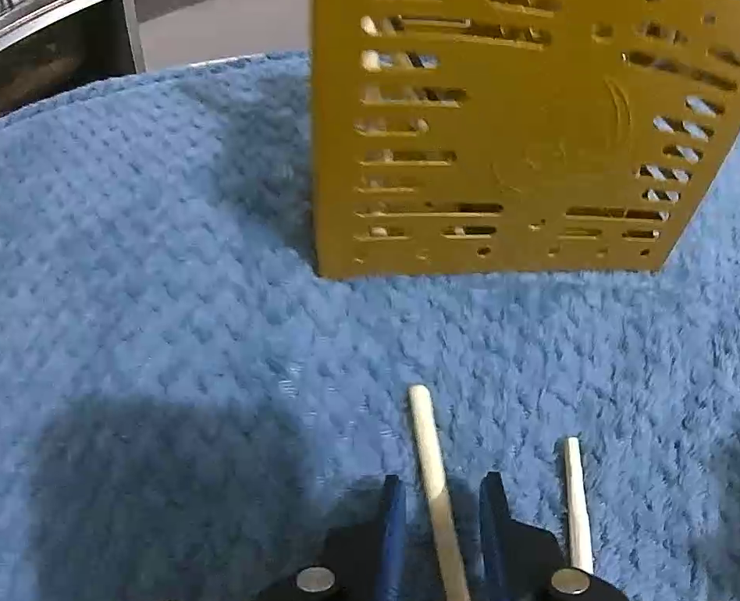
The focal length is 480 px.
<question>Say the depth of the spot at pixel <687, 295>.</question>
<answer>18.2 cm, roughly.</answer>
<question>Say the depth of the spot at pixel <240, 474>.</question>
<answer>13.2 cm, roughly.</answer>
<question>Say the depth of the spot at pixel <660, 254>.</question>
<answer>18.3 cm, roughly.</answer>
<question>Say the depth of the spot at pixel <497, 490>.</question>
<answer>10.5 cm, roughly.</answer>
